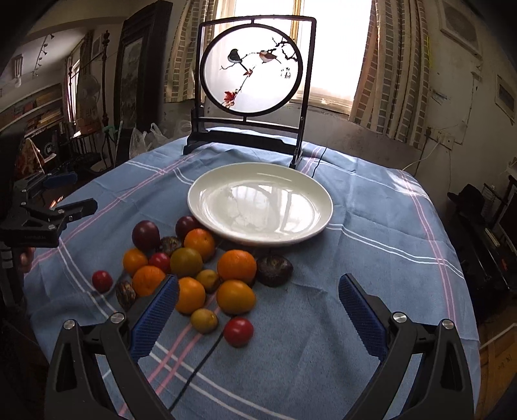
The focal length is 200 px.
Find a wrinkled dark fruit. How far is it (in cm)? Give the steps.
Position in the image: (275, 270)
Edges: (274, 287), (275, 254)
Apparent span = sqrt((275 - 274)^2 + (287 - 254)^2) = 33 px
Physical span: about 4.1 cm
Distance = focal length * physical span / apparent span = 200 * 4.1 / 33 = 24.8 cm
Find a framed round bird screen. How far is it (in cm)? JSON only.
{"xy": [252, 65], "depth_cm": 42.9}
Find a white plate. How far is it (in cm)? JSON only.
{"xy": [317, 191], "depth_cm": 38.5}
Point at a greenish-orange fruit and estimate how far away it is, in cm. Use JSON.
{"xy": [186, 261], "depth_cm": 21.3}
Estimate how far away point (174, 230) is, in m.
0.295
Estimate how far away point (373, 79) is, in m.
0.704
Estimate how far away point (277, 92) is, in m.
0.467
